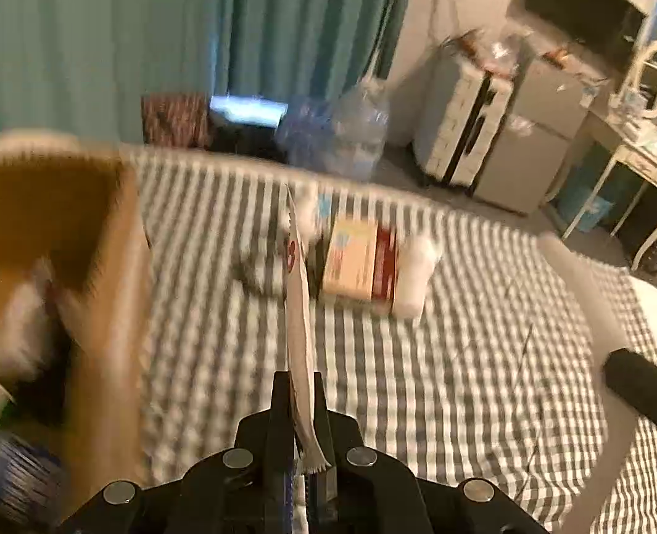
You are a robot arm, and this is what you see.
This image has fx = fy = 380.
Input: How far away does the carton at pixel (358,263) sit from the point where this was shot? A rough figure will do. Reply in plain English.
Output: The distance from the camera to the carton at pixel (358,263) comes out to 39 centimetres.
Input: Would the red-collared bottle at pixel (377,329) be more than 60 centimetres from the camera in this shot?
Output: I can't find the red-collared bottle in this picture.
Input: camera to the box at pixel (111,260) distance pls
A rough figure will do. Reply in plain English.
Output: The range from the camera to the box at pixel (111,260) is 20 centimetres.
Input: Is the checked cloth at pixel (462,359) at less than 90 centimetres from the camera?
Output: Yes
